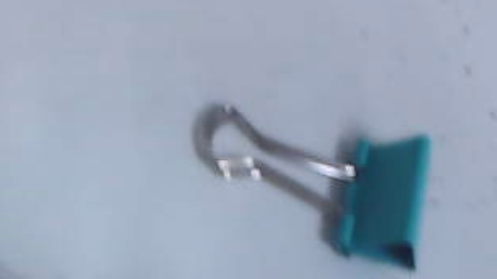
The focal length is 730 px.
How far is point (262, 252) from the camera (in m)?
0.142
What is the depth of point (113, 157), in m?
0.137
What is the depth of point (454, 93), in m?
0.178
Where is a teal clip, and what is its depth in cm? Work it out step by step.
Position in the image: (379, 212)
Edge pixels: (216, 171), (422, 203)
Size in the image = sqrt((422 - 216)^2 + (203 - 171)^2) = 208 px
True size ≈ 4.1 cm
Distance = focal length * true size / size in the image = 730 * 4.1 / 208 = 14.4 cm
